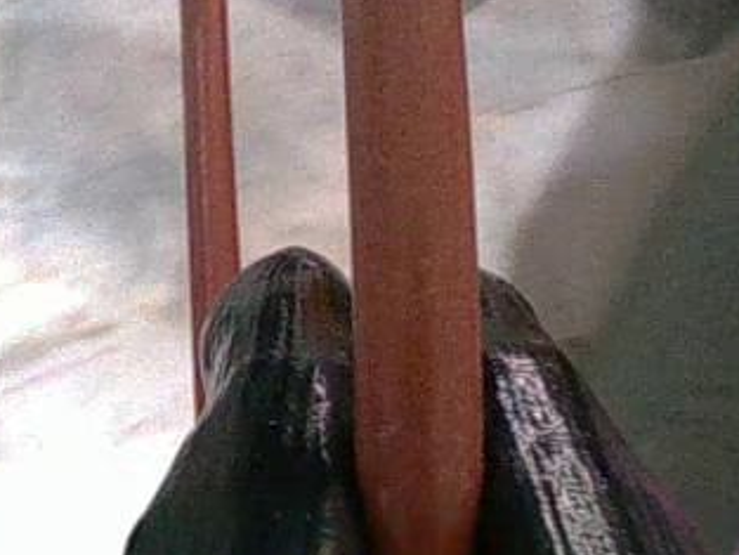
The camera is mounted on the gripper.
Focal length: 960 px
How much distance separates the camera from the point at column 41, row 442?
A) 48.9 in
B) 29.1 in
B
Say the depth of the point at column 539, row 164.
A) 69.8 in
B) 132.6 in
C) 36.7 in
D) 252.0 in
C
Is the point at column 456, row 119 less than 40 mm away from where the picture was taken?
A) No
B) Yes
A
